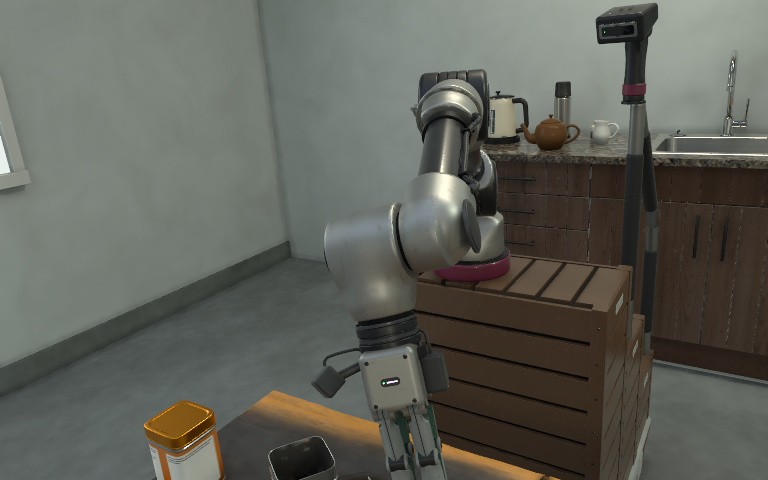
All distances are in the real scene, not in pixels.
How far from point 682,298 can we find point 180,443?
6.928ft

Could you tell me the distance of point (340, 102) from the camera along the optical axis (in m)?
3.599

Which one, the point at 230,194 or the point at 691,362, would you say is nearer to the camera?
the point at 691,362

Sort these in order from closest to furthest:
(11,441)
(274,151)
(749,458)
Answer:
(749,458) < (11,441) < (274,151)

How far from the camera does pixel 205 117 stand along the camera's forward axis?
3.461 metres

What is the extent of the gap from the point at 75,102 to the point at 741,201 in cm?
293.1

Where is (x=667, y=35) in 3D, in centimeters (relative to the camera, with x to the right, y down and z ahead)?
(126.2, -91.0, 256.0)

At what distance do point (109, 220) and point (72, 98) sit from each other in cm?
62.8

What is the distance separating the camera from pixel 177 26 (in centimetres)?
323.3

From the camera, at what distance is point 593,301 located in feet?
3.710

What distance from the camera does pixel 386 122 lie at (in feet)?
11.366

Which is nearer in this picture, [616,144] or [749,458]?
[749,458]

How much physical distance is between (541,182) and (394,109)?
1243 mm

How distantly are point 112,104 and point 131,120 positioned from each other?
0.129 meters

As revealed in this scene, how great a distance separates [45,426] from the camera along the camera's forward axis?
2372mm

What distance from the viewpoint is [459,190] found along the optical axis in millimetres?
565

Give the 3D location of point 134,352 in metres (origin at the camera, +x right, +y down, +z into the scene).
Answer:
(-1.280, 0.577, 2.950)

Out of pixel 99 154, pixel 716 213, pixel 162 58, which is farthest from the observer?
pixel 162 58

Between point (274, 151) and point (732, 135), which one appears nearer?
point (732, 135)

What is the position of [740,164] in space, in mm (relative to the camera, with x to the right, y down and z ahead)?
(1253, -265, 2022)

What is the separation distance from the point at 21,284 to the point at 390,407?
271.0 centimetres

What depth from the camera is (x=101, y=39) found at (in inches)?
113.00

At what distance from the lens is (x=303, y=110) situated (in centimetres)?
377.3
